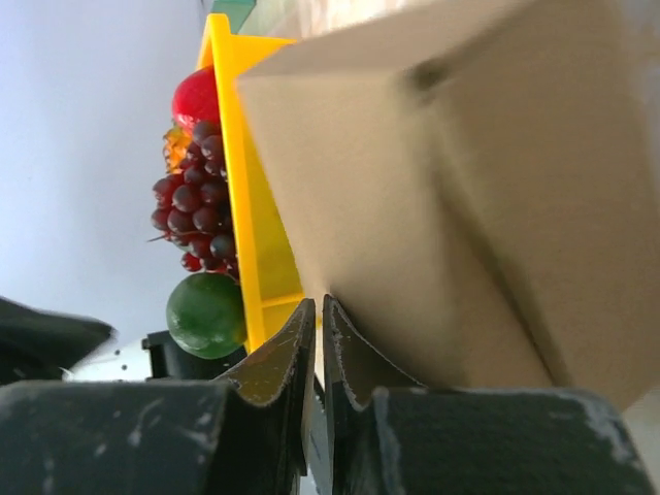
**The point at (166, 109) and the point at (195, 190): distance in inches? No need to be exact.**
18 inches

**Which sits in front relative to the camera, the point at (334, 282) or the point at (341, 135)?**
The point at (341, 135)

**How much extra distance from the camera does the point at (166, 109) have compared with the point at (262, 211) in inches? No need to be exact.**
15 inches

**Find the distance between the point at (555, 281) and the camera. [inches] No need to be exact.**
3 inches

**The point at (195, 190) — depth in inches? No need to be exact.**
12 inches

**Compute the depth of the point at (370, 126) in camera coordinates. [inches] No need to be exact.**
3 inches

**Please determine how far apart the point at (262, 211) and the point at (370, 126) are. [inches] No need to be exact.**
8 inches

